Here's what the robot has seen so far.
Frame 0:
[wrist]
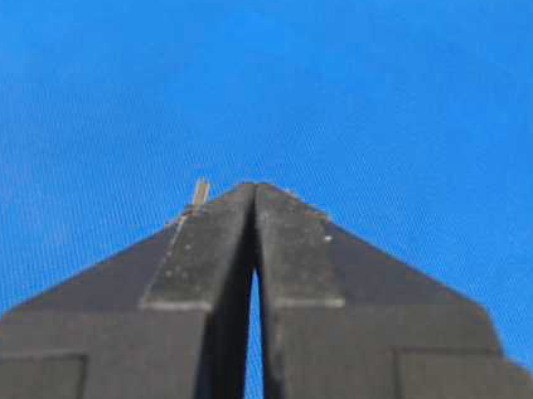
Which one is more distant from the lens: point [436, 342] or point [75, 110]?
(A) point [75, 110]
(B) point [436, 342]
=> A
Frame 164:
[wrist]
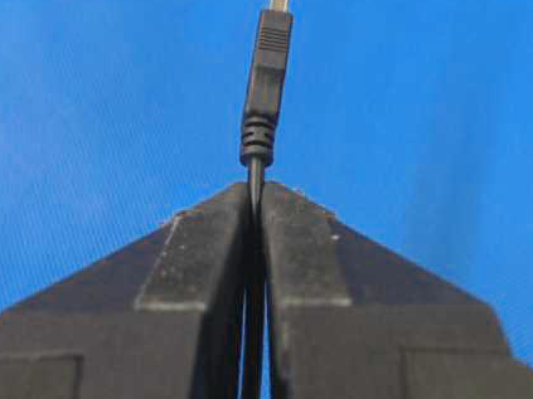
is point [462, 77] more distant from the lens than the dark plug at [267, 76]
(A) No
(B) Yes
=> B
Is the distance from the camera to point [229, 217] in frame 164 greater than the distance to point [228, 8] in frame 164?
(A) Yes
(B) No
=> B
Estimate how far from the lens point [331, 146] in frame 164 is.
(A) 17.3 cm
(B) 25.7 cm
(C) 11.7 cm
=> B
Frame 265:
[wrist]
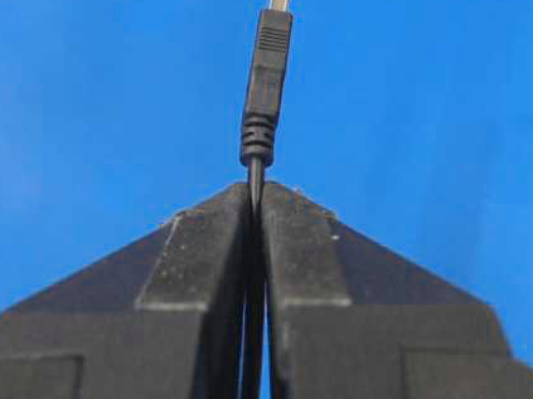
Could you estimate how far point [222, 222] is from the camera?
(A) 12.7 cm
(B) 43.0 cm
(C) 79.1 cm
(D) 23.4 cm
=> A
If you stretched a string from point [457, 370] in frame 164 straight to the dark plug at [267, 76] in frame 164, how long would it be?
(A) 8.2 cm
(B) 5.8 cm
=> A
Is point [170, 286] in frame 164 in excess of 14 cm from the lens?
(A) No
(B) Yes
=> A
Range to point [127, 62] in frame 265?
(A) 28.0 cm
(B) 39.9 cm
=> A
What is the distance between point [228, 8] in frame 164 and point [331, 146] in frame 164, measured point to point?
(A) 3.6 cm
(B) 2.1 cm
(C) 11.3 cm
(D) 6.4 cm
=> D
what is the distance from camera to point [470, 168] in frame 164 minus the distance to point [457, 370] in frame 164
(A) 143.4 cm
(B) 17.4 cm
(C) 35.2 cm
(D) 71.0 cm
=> B
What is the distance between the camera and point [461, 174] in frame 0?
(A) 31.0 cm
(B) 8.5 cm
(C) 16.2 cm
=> A
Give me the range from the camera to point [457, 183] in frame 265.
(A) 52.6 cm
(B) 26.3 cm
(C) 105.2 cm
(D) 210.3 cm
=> B
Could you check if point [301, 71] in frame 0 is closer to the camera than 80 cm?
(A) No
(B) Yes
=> B
